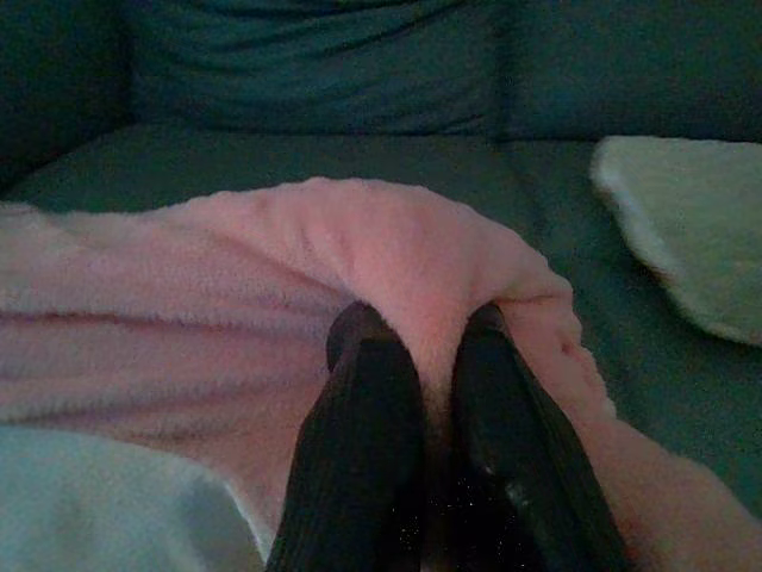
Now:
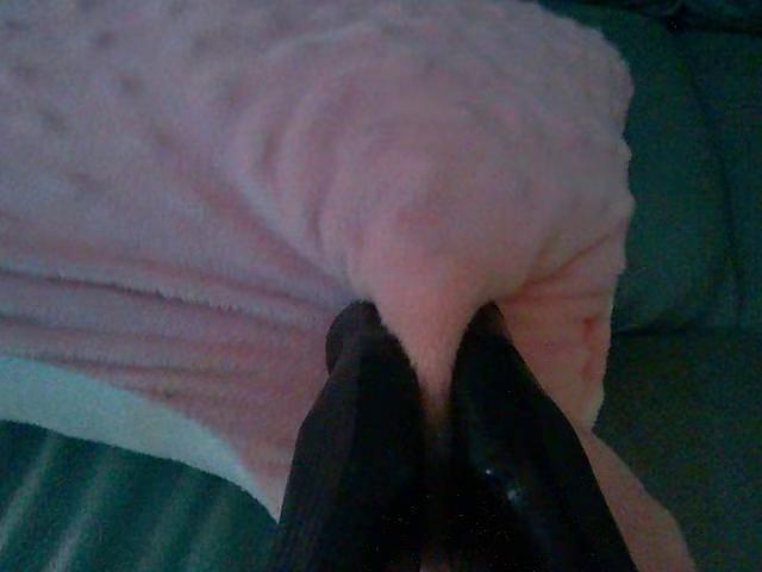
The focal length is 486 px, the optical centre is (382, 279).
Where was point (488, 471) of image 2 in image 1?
on the gripper
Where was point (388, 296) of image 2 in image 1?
moved
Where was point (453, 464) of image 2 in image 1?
on the gripper
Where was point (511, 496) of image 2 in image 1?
on the gripper
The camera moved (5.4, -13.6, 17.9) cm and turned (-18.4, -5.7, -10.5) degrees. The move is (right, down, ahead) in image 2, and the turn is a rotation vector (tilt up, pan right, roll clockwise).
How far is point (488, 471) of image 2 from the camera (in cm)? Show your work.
Match in image 1: it moves with the camera, so can't triangulate
Depth ≈ 5.9 cm
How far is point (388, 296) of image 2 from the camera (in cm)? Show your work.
Match in image 1: it moved, so can't triangulate
Depth ≈ 7.3 cm
